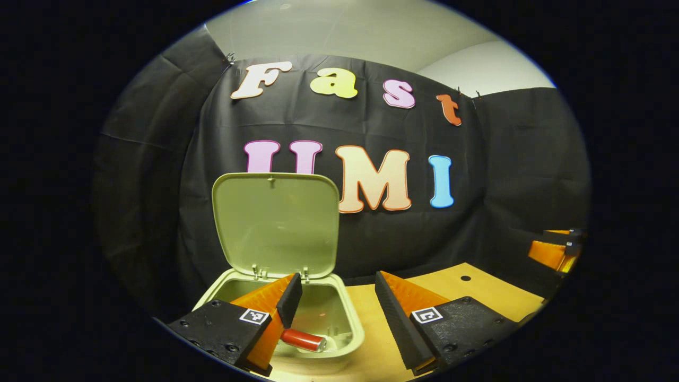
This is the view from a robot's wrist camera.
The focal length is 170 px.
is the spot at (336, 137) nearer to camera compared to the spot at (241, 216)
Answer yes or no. No.
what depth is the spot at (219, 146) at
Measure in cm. 54
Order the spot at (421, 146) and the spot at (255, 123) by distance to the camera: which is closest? spot at (255, 123)
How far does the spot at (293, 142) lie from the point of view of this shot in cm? 59
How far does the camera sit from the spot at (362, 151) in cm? 65
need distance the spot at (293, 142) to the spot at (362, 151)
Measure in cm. 27
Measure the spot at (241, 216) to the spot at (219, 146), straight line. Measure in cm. 56
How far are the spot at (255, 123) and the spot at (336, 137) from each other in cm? 34
